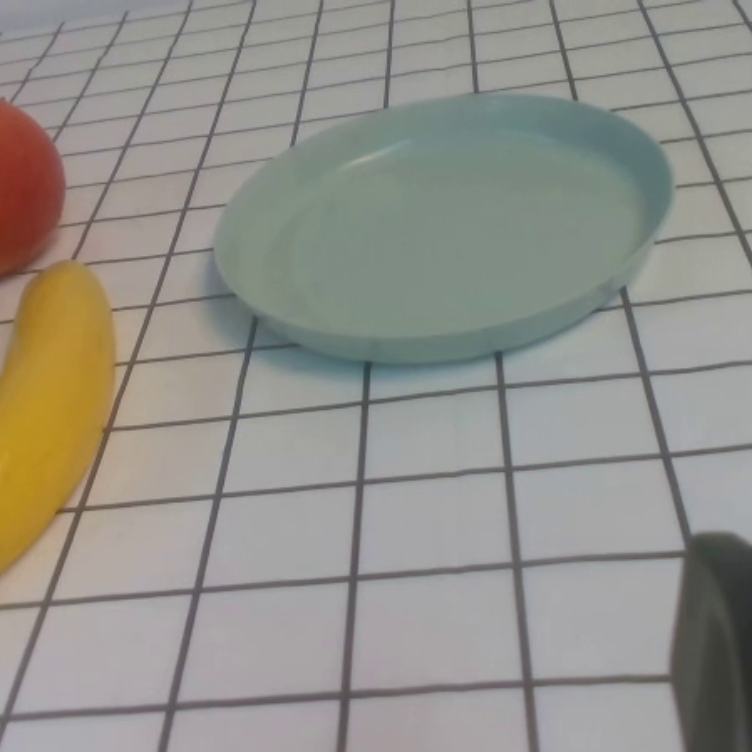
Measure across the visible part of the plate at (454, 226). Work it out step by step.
True size ~ 20.6 cm
Opposite edges: (222, 274), (672, 184)
Apparent size = sqrt((672 - 222)**2 + (274 - 184)**2) = 459 px
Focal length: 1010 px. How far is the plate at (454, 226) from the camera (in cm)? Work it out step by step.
Distance from the camera = focal length * true size / apparent size = 1010 * 20.6 / 459 = 45.3 cm
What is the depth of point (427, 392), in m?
0.399
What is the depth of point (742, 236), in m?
0.443
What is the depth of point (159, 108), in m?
0.689
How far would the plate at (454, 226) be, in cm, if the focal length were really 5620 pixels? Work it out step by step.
Distance from the camera = focal length * true size / apparent size = 5620 * 20.6 / 459 = 252.2 cm
